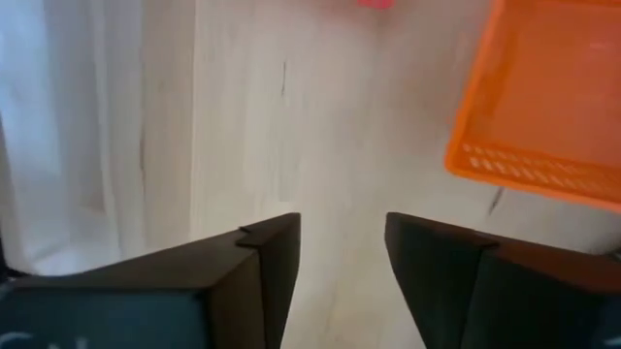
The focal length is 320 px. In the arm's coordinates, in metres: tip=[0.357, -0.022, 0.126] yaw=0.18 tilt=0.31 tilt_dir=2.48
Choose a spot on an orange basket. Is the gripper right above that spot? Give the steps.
Orange basket: pixel (536, 141)
Where the gripper would land: (364, 182)
Error right in the image ≈ 0.114 m
Error up in the image ≈ 0.031 m
Image right, in the arm's axes = (cos(yaw), sin(yaw)) = (cos(0.18), sin(0.18)) = (0.984, 0.179)
Image up, in the arm's axes = (-sin(yaw), cos(yaw)) = (-0.179, 0.984)
Move = error right × image right + error up × image up = 0.114 × (0.984, 0.179) + 0.031 × (-0.179, 0.984) = (0.107, 0.051) m
Goal = tip + move = (0.357, -0.022) + (0.107, 0.051) = (0.464, 0.029) m
Length of the move = √(0.107² + 0.051²) = 0.119 m
Lined up (within 0.02 m)? 0.119 ≥ 0.02, so no
